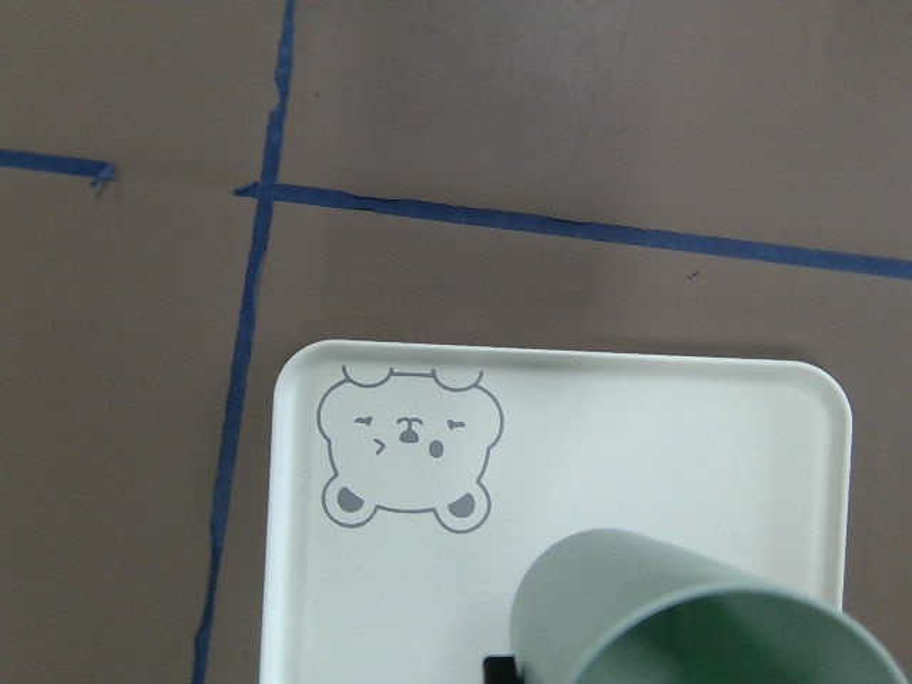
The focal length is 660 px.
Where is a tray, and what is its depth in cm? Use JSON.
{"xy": [432, 466], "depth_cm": 36.7}
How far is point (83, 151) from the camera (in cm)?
37.5
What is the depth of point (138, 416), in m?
0.374
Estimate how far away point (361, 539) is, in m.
0.368
